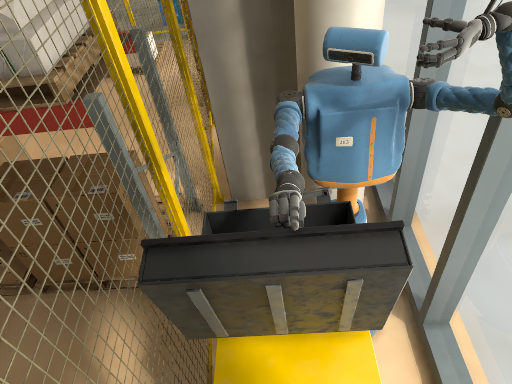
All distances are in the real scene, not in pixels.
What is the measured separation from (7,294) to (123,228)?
1338mm

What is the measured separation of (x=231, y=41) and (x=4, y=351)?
2.63m

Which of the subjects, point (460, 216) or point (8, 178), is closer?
point (460, 216)

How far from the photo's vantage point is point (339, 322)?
867 millimetres

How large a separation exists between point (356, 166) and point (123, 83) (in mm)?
949

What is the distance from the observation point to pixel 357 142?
57.93 inches

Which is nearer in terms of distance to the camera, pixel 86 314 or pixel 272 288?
pixel 272 288

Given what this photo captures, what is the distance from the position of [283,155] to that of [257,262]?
481 millimetres

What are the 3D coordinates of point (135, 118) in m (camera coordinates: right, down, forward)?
(-0.462, -0.282, 1.439)

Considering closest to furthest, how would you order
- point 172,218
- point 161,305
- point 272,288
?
point 272,288, point 161,305, point 172,218

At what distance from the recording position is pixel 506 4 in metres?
0.95

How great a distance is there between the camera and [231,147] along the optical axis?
3.00 metres

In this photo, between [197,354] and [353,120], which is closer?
[353,120]

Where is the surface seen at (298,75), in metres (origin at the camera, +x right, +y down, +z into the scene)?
(0.256, -0.703, 2.261)

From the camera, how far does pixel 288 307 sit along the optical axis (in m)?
0.80

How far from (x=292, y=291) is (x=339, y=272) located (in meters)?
0.11

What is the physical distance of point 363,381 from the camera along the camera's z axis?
3.320 feet

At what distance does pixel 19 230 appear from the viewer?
244.1 cm

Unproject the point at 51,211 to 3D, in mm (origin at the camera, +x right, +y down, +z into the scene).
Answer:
(-1274, 121, 2335)

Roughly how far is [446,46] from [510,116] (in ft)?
1.35

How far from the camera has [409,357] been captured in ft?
7.43

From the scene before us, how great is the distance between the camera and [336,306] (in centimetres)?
79.7

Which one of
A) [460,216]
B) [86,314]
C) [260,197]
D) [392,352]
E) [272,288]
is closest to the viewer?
[272,288]
